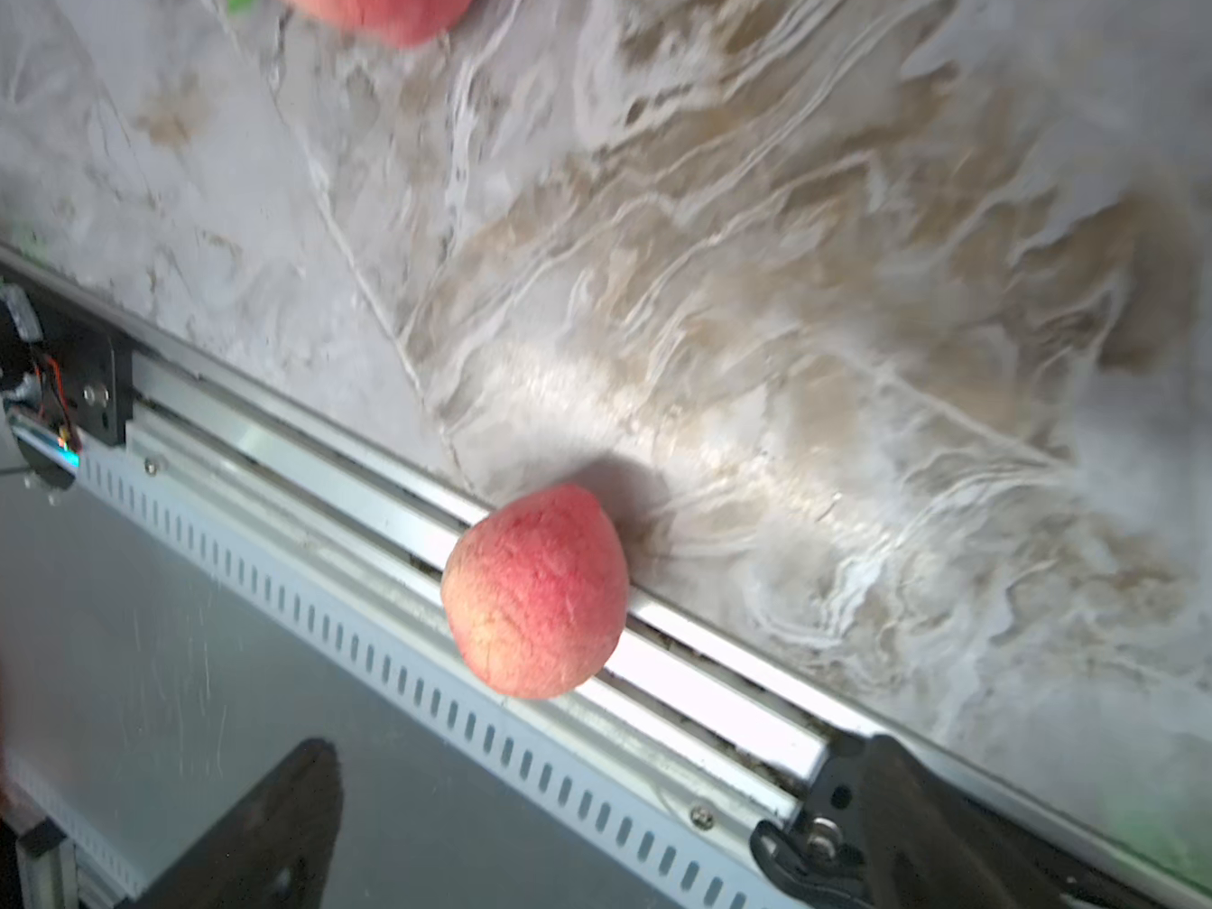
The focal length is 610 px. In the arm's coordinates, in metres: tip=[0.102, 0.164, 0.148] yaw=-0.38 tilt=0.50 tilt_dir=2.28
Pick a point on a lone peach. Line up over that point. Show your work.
Lone peach: pixel (539, 594)
Where the gripper would land: (773, 488)
Error right in the picture ≈ -0.062 m
Error up in the picture ≈ -0.026 m
Picture right, in the arm's axes = (cos(yaw), sin(yaw)) = (cos(-0.38), sin(-0.38)) = (0.929, -0.371)
Picture up, in the arm's axes = (-sin(yaw), cos(yaw)) = (0.371, 0.929)
Move = error right × picture right + error up × picture up = -0.062 × (0.929, -0.371) + (-0.026) × (0.371, 0.929) = (-0.067, -0.001) m
Goal = tip + move = (0.102, 0.164) + (-0.067, -0.001) = (0.035, 0.163) m
Distance to move = √((-0.067)² + (-0.001)²) = 0.067 m
Lined up before the move (within 0.02 m)? 0.067 ≥ 0.02, so no
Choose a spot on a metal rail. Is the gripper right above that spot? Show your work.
Metal rail: pixel (712, 702)
Where the gripper would land: (773, 488)
Error right in the picture ≈ -0.018 m
Error up in the picture ≈ -0.090 m
Picture right, in the arm's axes = (cos(yaw), sin(yaw)) = (cos(-0.38), sin(-0.38)) = (0.929, -0.371)
Picture up, in the arm's axes = (-sin(yaw), cos(yaw)) = (0.371, 0.929)
Move = error right × picture right + error up × picture up = -0.018 × (0.929, -0.371) + (-0.090) × (0.371, 0.929) = (-0.050, -0.077) m
Goal = tip + move = (0.102, 0.164) + (-0.050, -0.077) = (0.052, 0.087) m
Distance to move = √((-0.050)² + (-0.077)²) = 0.092 m
Lined up (within 0.02 m)? 0.092 ≥ 0.02, so no
